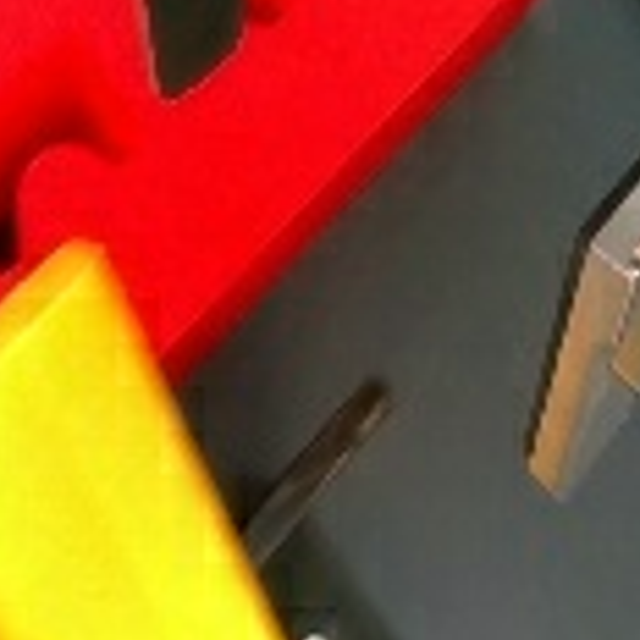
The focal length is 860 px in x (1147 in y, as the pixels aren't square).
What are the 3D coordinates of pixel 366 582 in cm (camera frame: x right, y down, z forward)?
(1.3, 5.5, 23.9)

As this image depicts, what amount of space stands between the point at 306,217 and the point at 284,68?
2.8 cm

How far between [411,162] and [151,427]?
0.163m

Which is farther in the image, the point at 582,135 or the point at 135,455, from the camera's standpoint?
the point at 582,135

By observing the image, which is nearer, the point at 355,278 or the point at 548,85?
the point at 355,278

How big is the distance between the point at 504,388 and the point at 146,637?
0.158m

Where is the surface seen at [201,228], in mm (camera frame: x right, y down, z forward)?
(-27, -15, 197)

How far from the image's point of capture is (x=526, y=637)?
0.250 m

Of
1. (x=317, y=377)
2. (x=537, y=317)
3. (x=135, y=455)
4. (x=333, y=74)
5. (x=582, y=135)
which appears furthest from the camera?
(x=582, y=135)

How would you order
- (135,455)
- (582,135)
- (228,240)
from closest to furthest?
(135,455) → (228,240) → (582,135)

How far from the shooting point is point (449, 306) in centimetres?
27.1

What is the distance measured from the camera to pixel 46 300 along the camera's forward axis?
4.93 inches

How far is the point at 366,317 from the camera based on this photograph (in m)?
0.261

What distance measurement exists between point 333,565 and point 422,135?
0.374 ft

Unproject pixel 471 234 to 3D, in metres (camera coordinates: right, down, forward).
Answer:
(0.049, -0.021, 0.281)

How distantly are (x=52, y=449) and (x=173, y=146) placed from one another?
86mm

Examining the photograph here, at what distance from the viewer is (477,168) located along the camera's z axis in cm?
28.9

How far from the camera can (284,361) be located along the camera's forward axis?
0.249m

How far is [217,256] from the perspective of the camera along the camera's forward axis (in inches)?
7.71

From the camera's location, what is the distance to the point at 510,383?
10.68 inches

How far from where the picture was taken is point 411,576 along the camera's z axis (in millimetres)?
243

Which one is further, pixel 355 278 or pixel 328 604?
pixel 355 278
